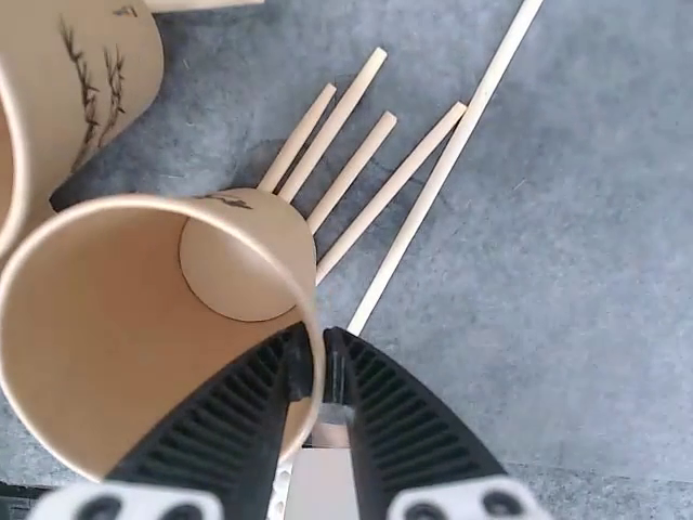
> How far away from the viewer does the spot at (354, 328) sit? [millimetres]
209 mm
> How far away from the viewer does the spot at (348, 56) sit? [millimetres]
177 mm
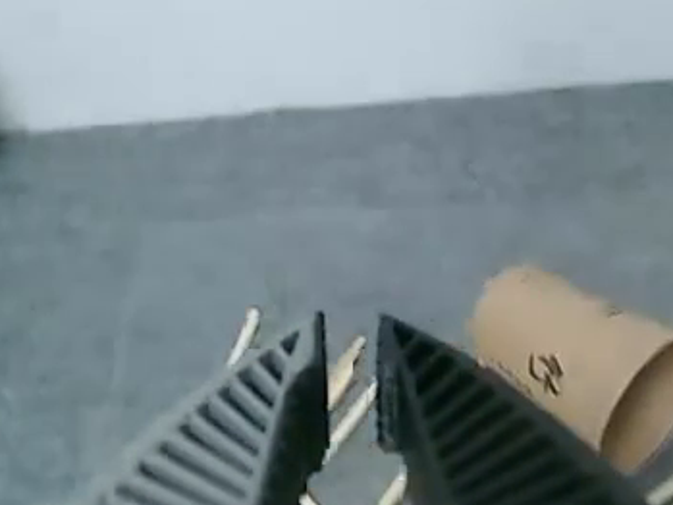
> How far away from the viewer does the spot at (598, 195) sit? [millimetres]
505 mm
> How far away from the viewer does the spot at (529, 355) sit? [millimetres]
381 mm
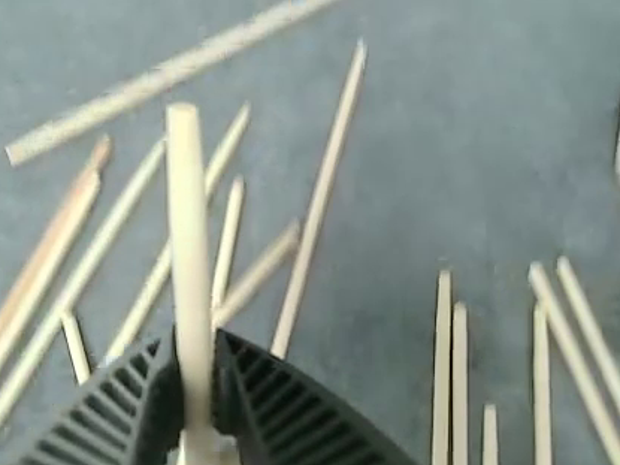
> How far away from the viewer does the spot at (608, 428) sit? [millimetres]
276 mm
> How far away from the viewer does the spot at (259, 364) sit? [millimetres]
118 mm
